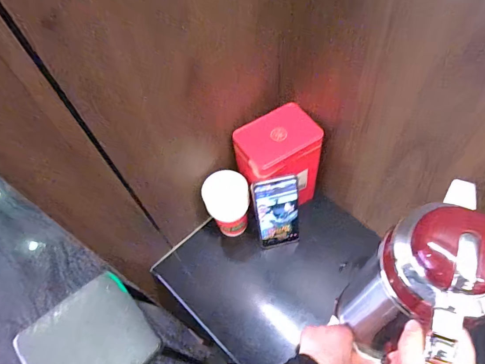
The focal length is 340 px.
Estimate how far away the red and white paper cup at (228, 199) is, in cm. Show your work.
Edge pixels: (226, 169), (226, 236)
Physical span across the view ≈ 12.5 cm
Span in pixels = 236 − 169 = 67 px
Depth = focal length × physical span ÷ span in pixels = 340 × 12.5 ÷ 67 = 63.4 cm
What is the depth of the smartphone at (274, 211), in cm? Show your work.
Edge pixels: (274, 178), (274, 245)
Physical span across the view ≈ 12.2 cm
Span in pixels = 245 − 178 = 67 px
Depth = focal length × physical span ÷ span in pixels = 340 × 12.2 ÷ 67 = 61.9 cm
